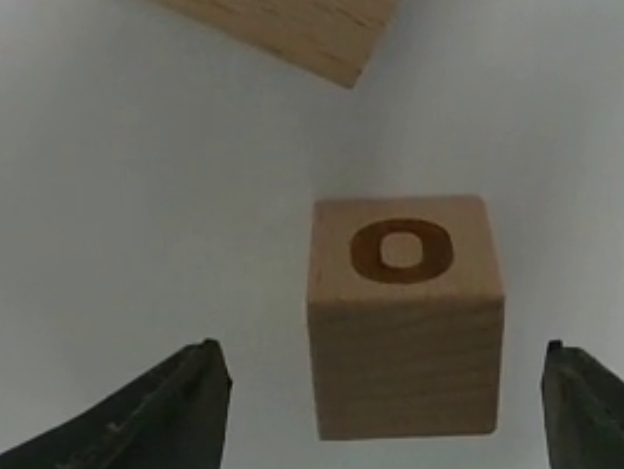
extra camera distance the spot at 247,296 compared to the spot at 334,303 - 4.4 cm
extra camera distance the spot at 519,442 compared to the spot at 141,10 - 4.7 cm
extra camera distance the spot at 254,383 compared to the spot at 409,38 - 4.1 cm
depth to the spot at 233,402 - 18.8 cm
